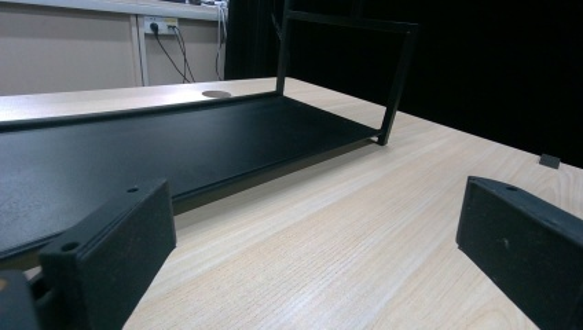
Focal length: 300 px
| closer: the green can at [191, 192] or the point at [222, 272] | Not visible |
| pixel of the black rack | [172, 138] |
